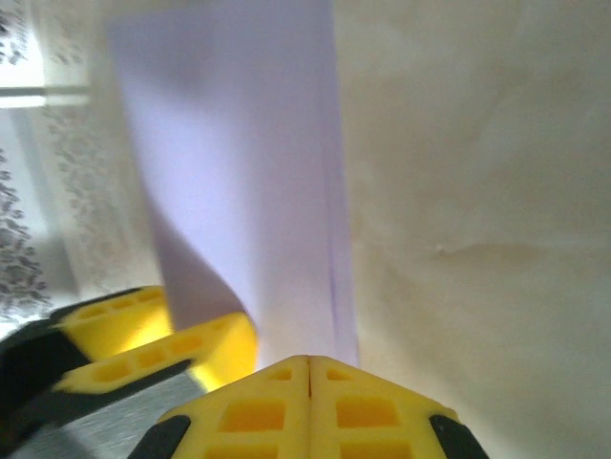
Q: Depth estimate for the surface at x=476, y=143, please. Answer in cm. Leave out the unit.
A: 7.0
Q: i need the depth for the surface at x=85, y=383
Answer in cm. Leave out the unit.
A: 11.2
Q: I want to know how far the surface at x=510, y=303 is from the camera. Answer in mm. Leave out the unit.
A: 73
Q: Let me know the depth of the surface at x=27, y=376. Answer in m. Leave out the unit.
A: 0.140
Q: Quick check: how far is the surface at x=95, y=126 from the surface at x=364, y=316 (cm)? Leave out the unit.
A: 24.6
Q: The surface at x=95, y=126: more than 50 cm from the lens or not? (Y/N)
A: N
